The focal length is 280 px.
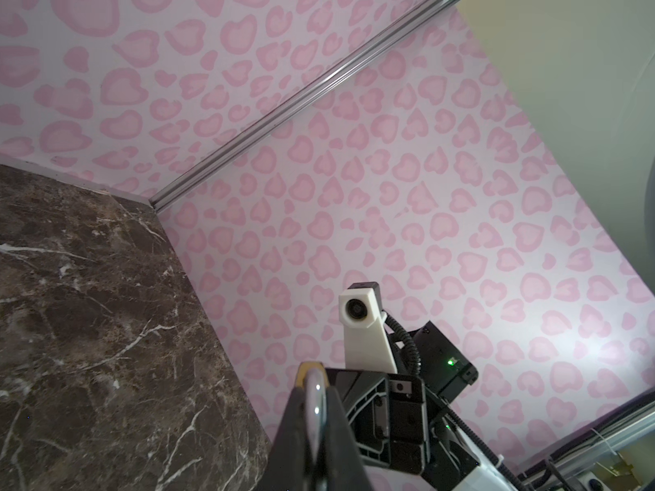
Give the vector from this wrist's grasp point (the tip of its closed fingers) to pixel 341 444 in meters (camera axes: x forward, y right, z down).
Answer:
(-0.025, 0.010, -0.005)

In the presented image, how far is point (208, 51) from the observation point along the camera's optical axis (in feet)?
1.55

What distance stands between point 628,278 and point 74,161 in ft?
4.04

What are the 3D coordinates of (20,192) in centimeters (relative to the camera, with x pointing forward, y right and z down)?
(37.5, -45.2, -7.4)

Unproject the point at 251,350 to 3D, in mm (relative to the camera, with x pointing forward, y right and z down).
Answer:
(735, -209, 265)

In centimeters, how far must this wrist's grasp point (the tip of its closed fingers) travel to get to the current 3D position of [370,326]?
19.0

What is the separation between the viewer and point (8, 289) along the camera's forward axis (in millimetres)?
303

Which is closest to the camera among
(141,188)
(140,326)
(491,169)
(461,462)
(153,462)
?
(461,462)

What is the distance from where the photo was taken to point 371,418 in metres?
0.23

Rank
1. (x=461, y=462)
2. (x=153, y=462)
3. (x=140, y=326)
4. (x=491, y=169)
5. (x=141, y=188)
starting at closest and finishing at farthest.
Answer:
(x=461, y=462)
(x=153, y=462)
(x=140, y=326)
(x=141, y=188)
(x=491, y=169)

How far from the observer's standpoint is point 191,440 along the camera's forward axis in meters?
0.07

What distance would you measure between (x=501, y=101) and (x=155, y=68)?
2.590ft

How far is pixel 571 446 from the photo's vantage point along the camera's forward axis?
0.66 metres

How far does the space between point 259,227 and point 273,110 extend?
0.959 ft

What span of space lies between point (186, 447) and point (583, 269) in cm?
91.9

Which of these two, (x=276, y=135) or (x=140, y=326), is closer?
(x=140, y=326)

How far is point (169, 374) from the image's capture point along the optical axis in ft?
1.53

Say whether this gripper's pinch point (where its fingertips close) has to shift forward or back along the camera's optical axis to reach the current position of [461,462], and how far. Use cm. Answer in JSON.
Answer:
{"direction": "back", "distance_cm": 3.0}

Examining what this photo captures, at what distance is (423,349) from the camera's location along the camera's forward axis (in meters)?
0.32

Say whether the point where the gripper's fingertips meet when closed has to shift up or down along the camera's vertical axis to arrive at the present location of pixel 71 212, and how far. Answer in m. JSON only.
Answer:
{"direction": "up", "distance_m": 0.104}

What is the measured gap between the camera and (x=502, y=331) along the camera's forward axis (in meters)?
0.71

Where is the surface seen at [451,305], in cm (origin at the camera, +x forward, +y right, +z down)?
(71.9, 31.2, 14.2)

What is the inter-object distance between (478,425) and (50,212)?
97.3 cm

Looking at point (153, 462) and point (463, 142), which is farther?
point (463, 142)

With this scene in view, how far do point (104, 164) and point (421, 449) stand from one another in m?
0.70

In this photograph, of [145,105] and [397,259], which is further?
[397,259]

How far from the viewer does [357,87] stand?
74.6 cm
